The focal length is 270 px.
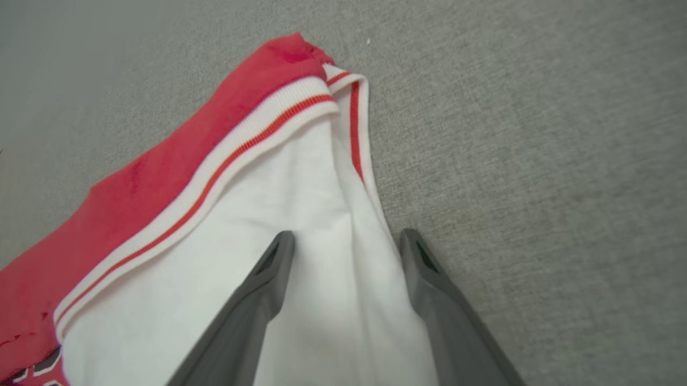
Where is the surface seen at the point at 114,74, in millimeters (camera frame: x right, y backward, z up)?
(-193, -213, 118)

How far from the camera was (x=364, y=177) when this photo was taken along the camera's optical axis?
99 millimetres

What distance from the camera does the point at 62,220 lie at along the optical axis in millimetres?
175

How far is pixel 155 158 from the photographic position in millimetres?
130

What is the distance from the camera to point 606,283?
6.8 cm

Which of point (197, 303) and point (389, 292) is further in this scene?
point (197, 303)

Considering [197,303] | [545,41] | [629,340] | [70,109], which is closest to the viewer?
[629,340]

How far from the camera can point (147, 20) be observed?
0.21 meters

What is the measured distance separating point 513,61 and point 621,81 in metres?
0.03

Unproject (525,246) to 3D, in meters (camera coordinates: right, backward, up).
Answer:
(0.053, -0.076, -0.009)

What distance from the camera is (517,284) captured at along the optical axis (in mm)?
75

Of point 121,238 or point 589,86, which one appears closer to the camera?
point 589,86

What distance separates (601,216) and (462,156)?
1.62 inches

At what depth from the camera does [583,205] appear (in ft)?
0.24

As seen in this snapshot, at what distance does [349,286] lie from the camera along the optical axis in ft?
0.30

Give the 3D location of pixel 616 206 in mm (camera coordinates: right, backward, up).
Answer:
(75, -70, 2)

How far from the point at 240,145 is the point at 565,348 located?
0.12m

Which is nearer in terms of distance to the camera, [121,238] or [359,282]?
[359,282]

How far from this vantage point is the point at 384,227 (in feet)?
0.31

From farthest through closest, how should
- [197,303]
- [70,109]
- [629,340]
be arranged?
[70,109] > [197,303] > [629,340]

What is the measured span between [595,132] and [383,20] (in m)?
0.09

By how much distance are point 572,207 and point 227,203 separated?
0.391 ft

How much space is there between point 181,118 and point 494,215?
0.532ft
